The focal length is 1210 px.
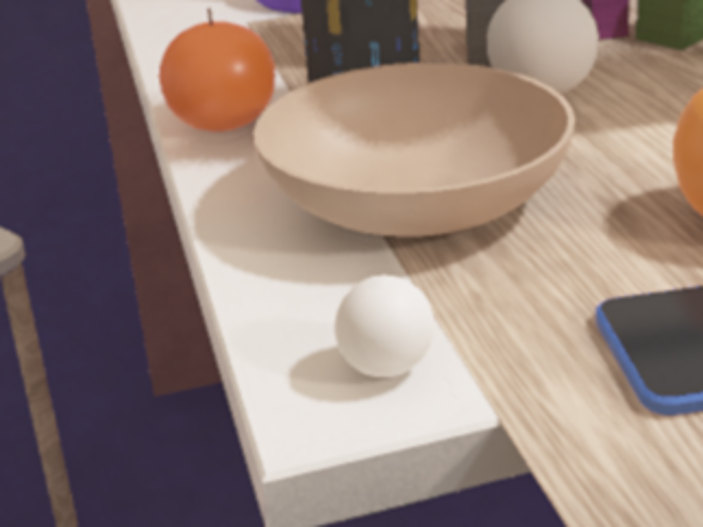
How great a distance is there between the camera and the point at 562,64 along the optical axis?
0.686 meters

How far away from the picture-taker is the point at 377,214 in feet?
1.777

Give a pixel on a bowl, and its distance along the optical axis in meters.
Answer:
[414, 146], 0.659 meters

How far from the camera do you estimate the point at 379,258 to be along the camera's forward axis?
0.572 meters

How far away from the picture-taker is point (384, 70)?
0.664m

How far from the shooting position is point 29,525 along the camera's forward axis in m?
1.792

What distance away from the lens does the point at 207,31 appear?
685mm

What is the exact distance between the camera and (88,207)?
2.657 m

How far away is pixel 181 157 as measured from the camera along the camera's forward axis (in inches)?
27.03
